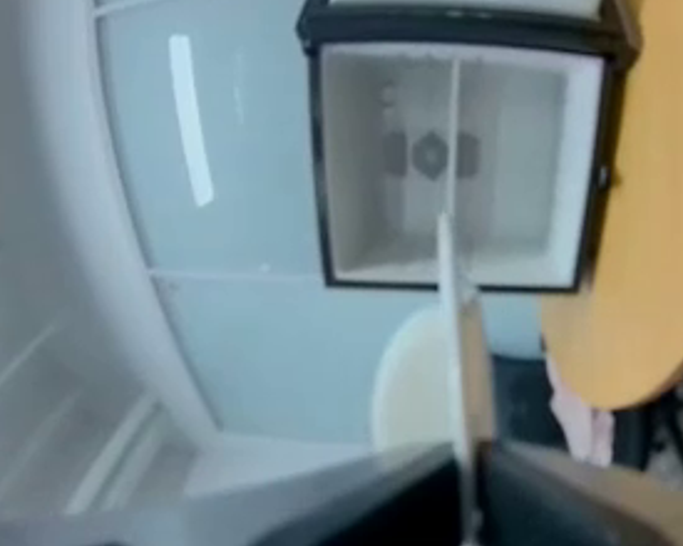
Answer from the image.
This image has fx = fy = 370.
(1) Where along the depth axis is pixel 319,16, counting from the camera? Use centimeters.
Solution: About 45.3 cm from the camera.
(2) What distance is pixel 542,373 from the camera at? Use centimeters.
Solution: Approximately 129.8 cm.
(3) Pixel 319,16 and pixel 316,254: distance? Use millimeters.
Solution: approx 1034 mm
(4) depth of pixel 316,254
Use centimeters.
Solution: Approximately 145.1 cm.
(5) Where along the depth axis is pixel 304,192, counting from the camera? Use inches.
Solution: The depth is 52.8 in.
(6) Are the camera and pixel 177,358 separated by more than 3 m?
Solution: nope
